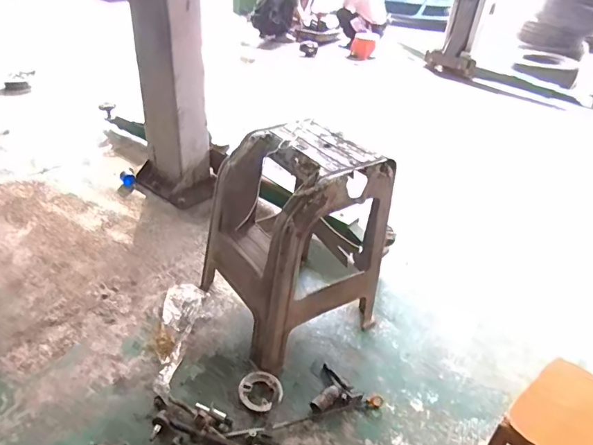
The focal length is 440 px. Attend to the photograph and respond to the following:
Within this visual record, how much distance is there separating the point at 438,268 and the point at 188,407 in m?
1.120

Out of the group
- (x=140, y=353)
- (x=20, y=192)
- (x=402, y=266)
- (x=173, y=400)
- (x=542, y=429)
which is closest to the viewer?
(x=542, y=429)

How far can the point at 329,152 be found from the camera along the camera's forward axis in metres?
1.227

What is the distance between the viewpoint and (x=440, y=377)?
1422 mm

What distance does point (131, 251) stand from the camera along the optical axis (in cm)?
172.4

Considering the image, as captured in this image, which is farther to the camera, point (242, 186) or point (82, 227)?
point (82, 227)

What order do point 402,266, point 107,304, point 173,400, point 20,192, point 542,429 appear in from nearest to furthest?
point 542,429
point 173,400
point 107,304
point 402,266
point 20,192

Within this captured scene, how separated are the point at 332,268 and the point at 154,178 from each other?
3.458 ft

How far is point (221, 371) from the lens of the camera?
1.293 metres

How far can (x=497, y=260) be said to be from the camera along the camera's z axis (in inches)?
82.37

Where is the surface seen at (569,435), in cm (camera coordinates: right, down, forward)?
(59.4, 46.7, 100.9)

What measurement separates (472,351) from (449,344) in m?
0.075

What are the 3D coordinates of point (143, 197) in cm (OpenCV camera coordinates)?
(-75.4, -12.1, 208.6)

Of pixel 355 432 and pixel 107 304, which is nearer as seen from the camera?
pixel 355 432

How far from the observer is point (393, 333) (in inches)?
60.03

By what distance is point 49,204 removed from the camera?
1.900 m

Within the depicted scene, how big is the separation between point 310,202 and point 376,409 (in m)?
0.622

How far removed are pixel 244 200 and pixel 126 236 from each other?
79.0cm

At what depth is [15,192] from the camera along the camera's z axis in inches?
79.94

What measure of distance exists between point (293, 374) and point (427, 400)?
0.407 meters

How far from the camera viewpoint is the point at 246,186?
127.4cm

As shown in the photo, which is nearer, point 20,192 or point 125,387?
point 125,387

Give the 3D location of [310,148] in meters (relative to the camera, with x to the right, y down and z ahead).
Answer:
(0.038, -0.205, 1.221)
